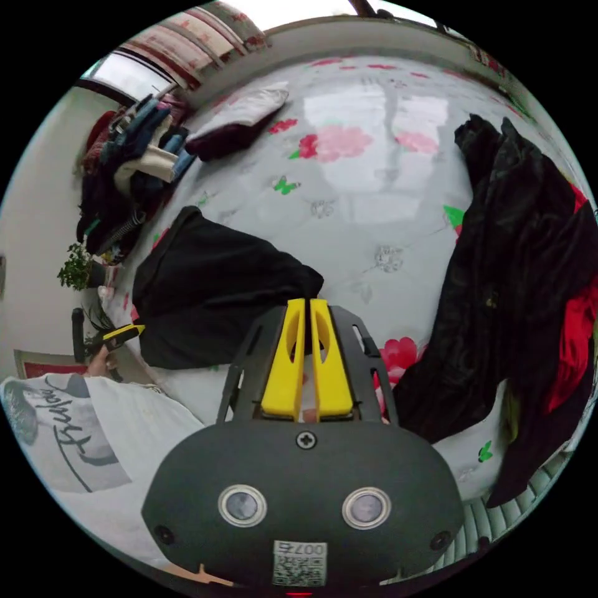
Input: Distance of the point at [389, 332] from the lens? Reply in plain English.
Output: 19.4cm or so.
Input: Please determine whether the point at [319, 293] is closer to the camera than the point at [408, 375].
Output: no
Input: Looking at this photo, what's the depth of the point at [184, 200]? Reply in plain English.
Output: 41.8cm.
Input: From the point at [319, 293], how far is the point at [408, 375]? Reply in plain English.
Output: About 15.3cm.
